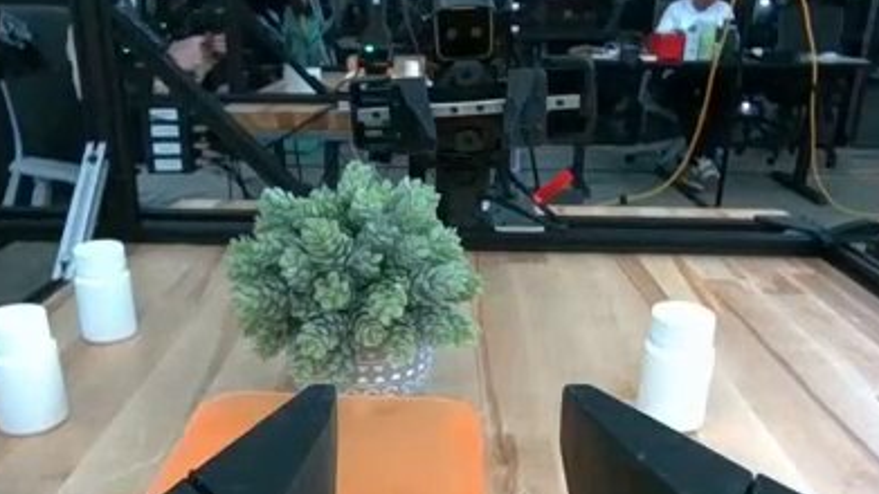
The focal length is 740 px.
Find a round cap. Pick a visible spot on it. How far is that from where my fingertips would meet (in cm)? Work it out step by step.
Where the fingertips would meet: pixel (466, 425), depth ≈ 10.9 cm
Round cap: pixel (682, 322), depth ≈ 42.3 cm
Ahead = object depth − fingertip depth = 42.3 − 10.9 = 31.4 cm
Right of the fingertips ≈ 15.6 cm
Down from the fingertips ≈ -0.6 cm
Total distance = √(ahead² + right² + down²) = √(31.4² + 15.6² + (-0.6)²) = 35.1 cm
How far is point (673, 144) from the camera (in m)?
3.914
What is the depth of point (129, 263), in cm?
72.2
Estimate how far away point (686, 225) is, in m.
0.787
